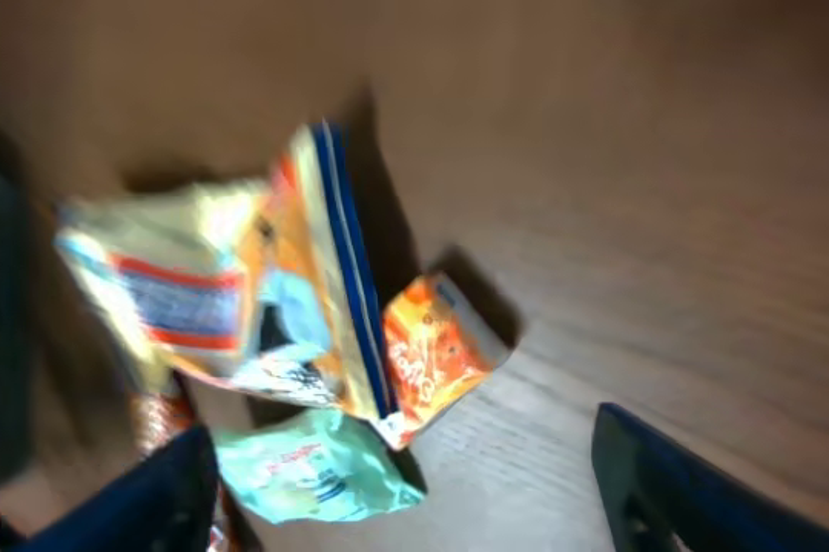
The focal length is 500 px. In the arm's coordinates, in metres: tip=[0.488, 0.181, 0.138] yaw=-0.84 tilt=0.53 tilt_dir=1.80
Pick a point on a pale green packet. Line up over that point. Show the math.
Pale green packet: at (307, 469)
Spot straight below the gripper: (539, 300)
Error right in the picture ≈ -0.107 m
Error up in the picture ≈ -0.096 m
Picture right, in the arm's axes = (cos(yaw), sin(yaw)) = (cos(-0.84), sin(-0.84)) = (0.667, -0.745)
Picture up, in the arm's axes = (-sin(yaw), cos(yaw)) = (0.745, 0.667)
Move = error right × picture right + error up × picture up = -0.107 × (0.667, -0.745) + (-0.096) × (0.745, 0.667) = (-0.143, 0.016) m
Target = tip + move = (0.488, 0.181) + (-0.143, 0.016) = (0.345, 0.197) m
Length of the move = √((-0.143)² + 0.016²) = 0.144 m
Lined up before moving (within 0.02 m)? 0.144 ≥ 0.02, so no
